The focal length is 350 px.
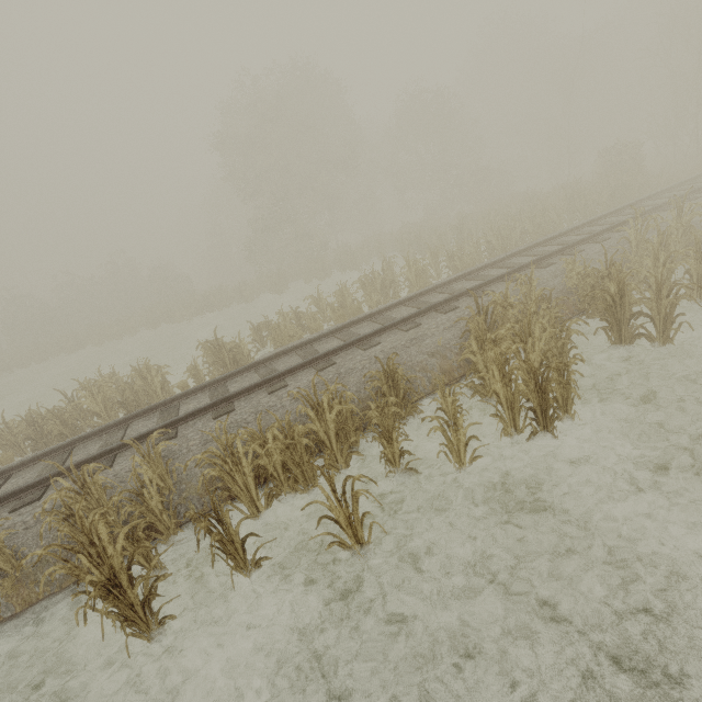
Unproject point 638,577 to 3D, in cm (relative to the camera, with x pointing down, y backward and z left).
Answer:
(227, -352, -288)

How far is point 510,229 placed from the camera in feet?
50.0

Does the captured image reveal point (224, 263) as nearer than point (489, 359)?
No

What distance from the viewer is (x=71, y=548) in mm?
3934

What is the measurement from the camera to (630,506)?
420 cm

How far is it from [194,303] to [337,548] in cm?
2608

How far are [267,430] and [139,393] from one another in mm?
7058

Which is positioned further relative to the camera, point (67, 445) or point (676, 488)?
point (67, 445)

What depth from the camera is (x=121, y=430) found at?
8203mm

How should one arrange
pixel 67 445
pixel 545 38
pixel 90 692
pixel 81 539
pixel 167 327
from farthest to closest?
pixel 545 38 → pixel 167 327 → pixel 67 445 → pixel 81 539 → pixel 90 692

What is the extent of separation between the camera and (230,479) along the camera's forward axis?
5.14m

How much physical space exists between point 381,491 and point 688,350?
626 centimetres

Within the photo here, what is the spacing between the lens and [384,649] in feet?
11.8

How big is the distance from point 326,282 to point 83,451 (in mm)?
19689

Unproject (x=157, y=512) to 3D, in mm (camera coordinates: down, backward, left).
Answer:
(2445, -5305, 2926)

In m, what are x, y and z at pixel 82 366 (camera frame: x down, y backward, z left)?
(1.16, -25.61, 19.57)

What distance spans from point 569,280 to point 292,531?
861cm

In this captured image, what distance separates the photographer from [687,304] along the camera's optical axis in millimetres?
7969

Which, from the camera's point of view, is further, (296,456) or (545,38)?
(545,38)

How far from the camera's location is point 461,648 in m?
3.42

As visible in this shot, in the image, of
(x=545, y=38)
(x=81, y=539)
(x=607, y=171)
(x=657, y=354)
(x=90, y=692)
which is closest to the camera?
(x=90, y=692)
